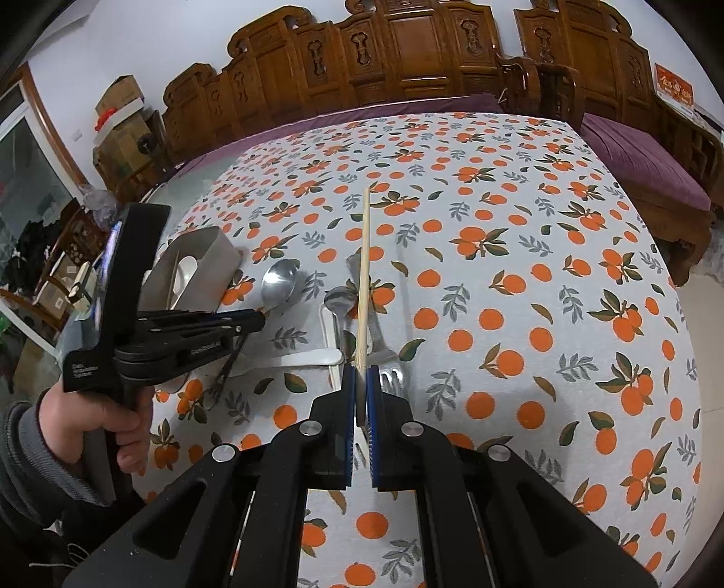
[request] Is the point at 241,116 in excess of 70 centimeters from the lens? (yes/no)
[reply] yes
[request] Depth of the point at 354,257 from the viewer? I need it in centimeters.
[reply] 28 centimeters
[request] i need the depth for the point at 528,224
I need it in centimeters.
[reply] 25 centimeters
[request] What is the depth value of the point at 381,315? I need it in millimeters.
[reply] 238 millimeters
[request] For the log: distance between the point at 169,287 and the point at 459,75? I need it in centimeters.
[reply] 124 centimeters
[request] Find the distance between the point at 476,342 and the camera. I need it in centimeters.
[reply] 20 centimeters
